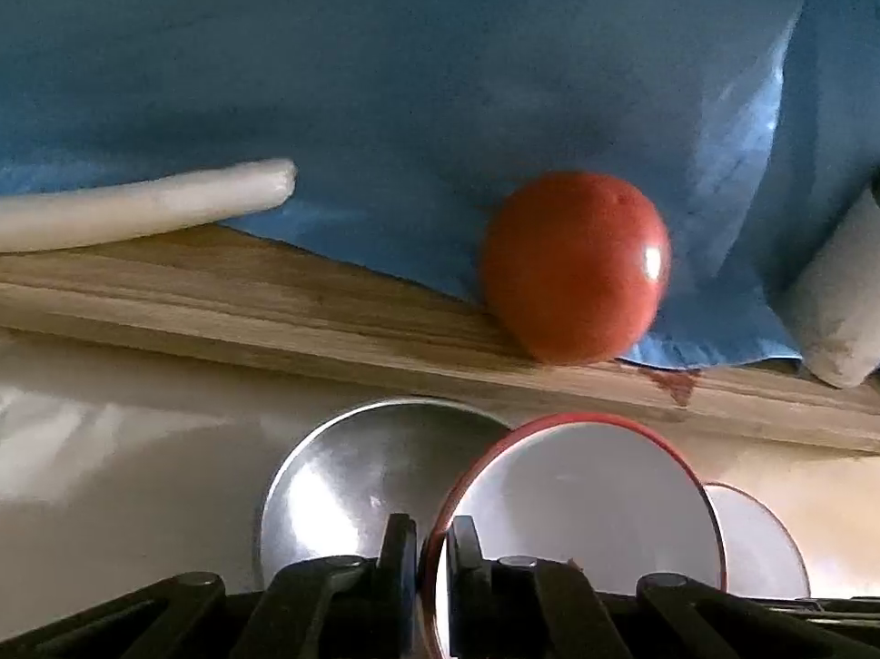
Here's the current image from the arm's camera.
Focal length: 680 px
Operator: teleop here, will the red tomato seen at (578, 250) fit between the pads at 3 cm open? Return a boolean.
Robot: False
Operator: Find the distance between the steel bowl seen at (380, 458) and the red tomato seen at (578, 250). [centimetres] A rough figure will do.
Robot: 10
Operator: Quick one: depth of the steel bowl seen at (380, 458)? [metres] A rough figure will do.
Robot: 0.24
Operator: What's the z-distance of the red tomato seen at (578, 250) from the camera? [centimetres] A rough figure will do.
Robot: 22
